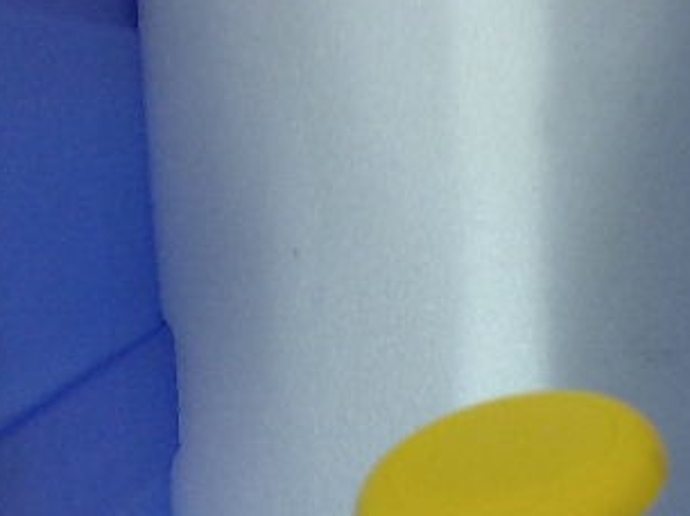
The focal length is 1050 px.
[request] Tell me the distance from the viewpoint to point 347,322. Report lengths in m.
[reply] about 0.263 meters
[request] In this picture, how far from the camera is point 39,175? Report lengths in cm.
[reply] about 20.8 centimeters
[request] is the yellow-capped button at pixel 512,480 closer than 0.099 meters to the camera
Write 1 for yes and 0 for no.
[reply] 0
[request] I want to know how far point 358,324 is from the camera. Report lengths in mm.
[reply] about 262 millimeters
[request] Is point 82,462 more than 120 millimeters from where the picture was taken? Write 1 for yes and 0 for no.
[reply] 1
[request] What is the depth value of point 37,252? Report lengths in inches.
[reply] about 8.1 inches
